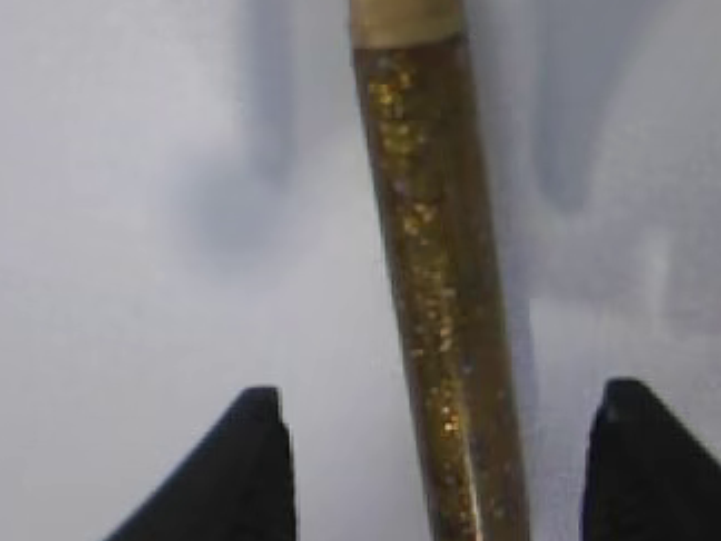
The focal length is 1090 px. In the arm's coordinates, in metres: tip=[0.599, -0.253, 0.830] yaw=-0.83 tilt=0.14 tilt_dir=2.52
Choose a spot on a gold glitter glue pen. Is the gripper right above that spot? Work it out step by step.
Gold glitter glue pen: at (421, 250)
Going straight down, the gripper lands at: (454, 309)
Offset right in the image ≈ -0.005 m
Offset up in the image ≈ 0.008 m
Image right, in the arm's axes = (cos(yaw), sin(yaw)) = (cos(-0.83), sin(-0.83)) = (0.675, -0.738)
Image up, in the arm's axes = (-sin(yaw), cos(yaw)) = (0.738, 0.675)
Move = offset right × image right + offset up × image up = -0.005 × (0.675, -0.738) + 0.008 × (0.738, 0.675) = (0.003, 0.009) m
Goal = tip + move = (0.599, -0.253) + (0.003, 0.009) = (0.602, -0.244) m
Distance to move = √(0.003² + 0.009²) = 0.009 m
Lined up (within 0.02 m)? 0.009 < 0.02, so yes
